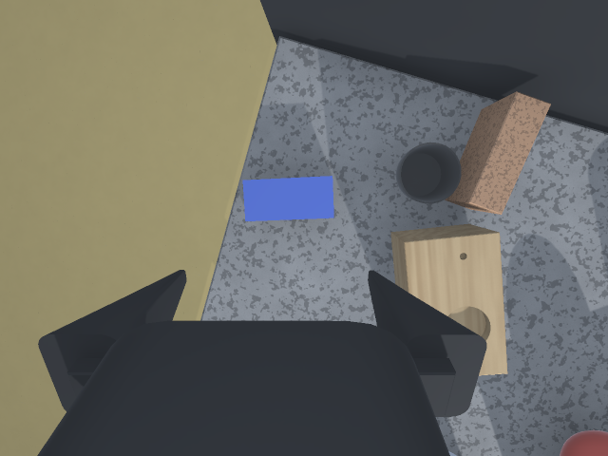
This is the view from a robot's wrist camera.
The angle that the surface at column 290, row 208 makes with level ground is 0 degrees.
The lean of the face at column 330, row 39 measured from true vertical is 0 degrees.
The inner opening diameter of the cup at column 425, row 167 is 4.4 cm.
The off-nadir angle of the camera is 8 degrees.
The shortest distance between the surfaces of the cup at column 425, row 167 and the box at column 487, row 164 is 0.5 cm.
